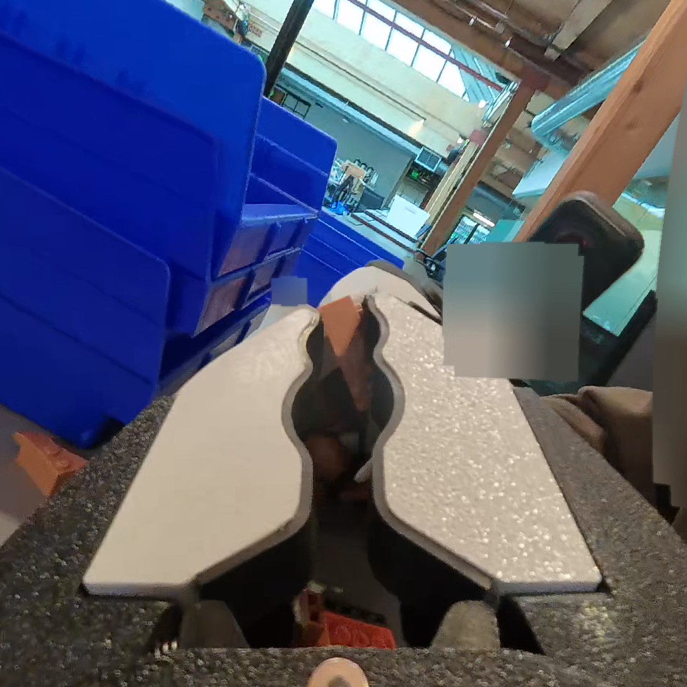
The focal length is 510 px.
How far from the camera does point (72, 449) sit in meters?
0.23

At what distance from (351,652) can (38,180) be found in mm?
204

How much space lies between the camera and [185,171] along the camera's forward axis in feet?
0.60

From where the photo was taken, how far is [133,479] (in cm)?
7.7

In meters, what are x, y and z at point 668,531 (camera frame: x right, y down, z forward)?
(0.045, 0.026, 0.069)

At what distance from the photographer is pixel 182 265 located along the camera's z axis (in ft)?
0.64

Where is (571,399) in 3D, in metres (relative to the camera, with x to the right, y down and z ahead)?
(0.206, 0.051, 0.456)

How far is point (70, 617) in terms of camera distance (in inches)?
2.35

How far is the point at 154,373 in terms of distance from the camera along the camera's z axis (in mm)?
207

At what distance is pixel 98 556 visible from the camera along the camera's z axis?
6.6 cm

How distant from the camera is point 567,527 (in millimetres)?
70

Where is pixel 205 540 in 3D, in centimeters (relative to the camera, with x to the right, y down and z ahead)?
(-1.9, 2.7, 6.8)

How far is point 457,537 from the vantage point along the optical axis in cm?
6.9
